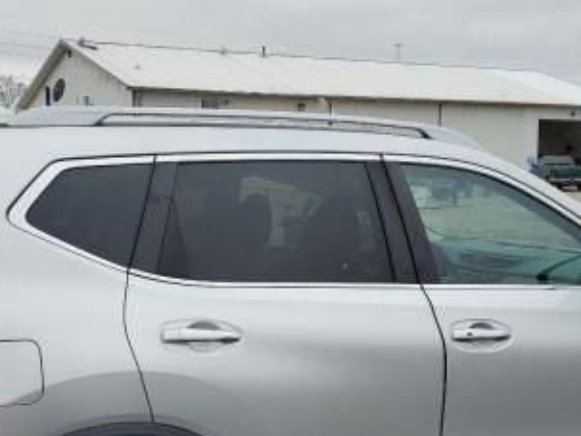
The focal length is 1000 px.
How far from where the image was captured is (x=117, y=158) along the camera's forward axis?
3103 millimetres

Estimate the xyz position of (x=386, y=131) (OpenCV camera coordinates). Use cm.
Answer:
(36, -32, 380)

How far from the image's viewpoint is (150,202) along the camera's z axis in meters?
3.10

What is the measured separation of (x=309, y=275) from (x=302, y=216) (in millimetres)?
222

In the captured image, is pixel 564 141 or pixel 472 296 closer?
pixel 472 296

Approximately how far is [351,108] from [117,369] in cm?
3988

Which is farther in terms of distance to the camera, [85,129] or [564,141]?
[564,141]

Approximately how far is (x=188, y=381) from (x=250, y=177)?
30.0 inches

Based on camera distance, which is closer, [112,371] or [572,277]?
[112,371]

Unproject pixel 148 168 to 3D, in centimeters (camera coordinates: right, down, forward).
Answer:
(-44, -15, 314)

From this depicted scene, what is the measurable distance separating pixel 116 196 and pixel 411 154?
1154 millimetres

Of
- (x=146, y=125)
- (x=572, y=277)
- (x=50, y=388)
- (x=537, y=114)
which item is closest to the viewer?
(x=50, y=388)

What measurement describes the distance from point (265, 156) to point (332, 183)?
263 mm

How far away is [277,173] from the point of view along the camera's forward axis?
3.41m

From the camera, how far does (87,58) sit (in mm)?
38737

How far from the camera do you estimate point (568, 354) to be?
3688 millimetres

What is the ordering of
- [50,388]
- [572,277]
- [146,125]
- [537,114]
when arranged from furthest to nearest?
1. [537,114]
2. [572,277]
3. [146,125]
4. [50,388]

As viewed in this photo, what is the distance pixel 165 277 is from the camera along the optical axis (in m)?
3.01

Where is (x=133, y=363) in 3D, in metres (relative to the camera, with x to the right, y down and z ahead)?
(-0.45, 0.41, 2.82)

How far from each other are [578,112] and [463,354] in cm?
4898

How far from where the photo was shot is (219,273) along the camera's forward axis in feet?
10.2

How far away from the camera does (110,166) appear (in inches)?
121

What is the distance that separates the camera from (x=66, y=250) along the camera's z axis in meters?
2.89
